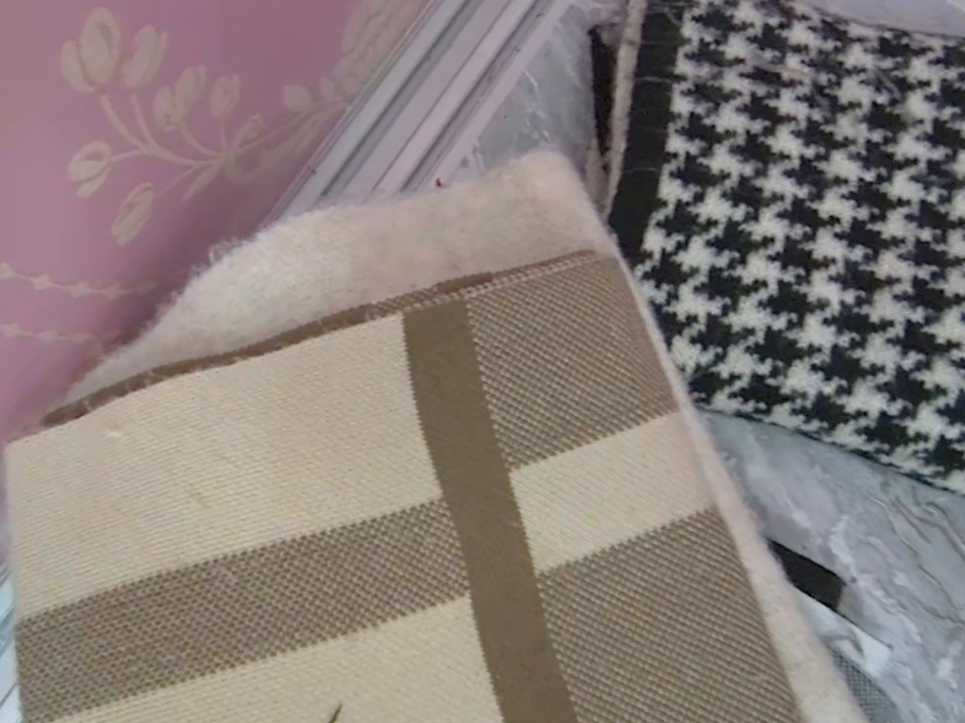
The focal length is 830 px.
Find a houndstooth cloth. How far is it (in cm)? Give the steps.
Location: (856, 179)
Edges: (794, 427), (898, 31)
Apparent span = √((898 - 794)² + (427 - 31)²) = 409 px
True span ≈ 17.1 cm
Distance = focal length × true span / apparent span = 830 × 17.1 / 409 = 34.7 cm
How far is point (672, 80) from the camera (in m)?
0.34
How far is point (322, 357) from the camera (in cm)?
26.2
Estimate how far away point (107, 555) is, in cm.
25.5
